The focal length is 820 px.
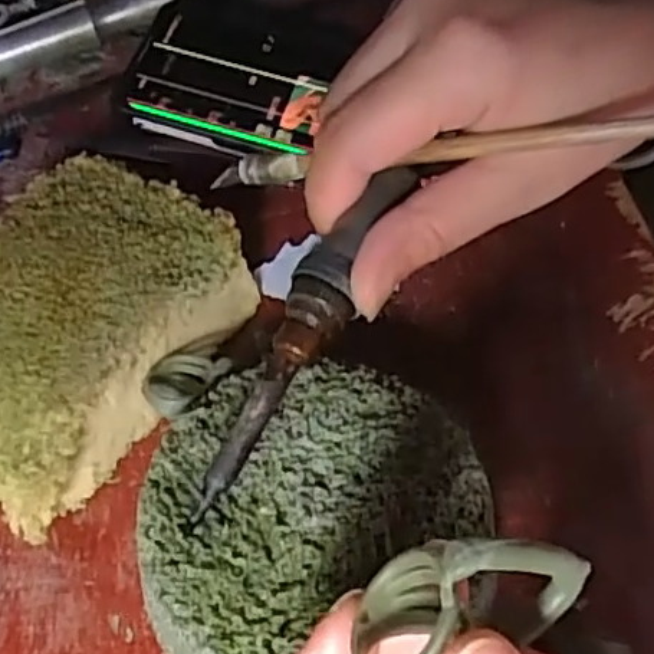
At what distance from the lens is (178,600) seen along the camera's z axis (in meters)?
0.223

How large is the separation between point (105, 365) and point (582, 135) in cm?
16.0

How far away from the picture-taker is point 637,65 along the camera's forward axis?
239 millimetres

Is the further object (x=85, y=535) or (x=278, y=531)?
(x=85, y=535)

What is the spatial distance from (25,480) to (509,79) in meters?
0.185

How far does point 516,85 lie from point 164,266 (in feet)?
0.444

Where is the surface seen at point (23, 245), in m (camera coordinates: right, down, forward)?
(-0.111, -0.030, 0.294)

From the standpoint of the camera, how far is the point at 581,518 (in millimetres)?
277

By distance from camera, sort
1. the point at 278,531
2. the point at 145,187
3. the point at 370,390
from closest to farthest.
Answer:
the point at 278,531
the point at 370,390
the point at 145,187

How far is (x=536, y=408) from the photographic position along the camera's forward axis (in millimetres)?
299

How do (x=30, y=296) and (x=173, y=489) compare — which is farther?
(x=30, y=296)

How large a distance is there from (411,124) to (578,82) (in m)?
0.047

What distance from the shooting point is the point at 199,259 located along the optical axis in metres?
0.295

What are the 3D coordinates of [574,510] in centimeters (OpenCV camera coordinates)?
(8.2, 6.1, 27.9)

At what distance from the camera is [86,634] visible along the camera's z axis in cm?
25.8

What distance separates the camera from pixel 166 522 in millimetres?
234

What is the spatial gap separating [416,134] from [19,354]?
0.483ft

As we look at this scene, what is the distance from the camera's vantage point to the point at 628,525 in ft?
0.906

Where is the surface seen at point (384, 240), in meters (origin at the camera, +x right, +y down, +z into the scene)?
(0.016, -0.024, 0.232)

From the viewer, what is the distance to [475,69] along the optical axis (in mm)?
218

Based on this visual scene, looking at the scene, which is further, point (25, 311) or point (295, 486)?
point (25, 311)

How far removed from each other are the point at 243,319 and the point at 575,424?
130mm

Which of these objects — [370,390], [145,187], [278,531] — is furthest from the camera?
[145,187]
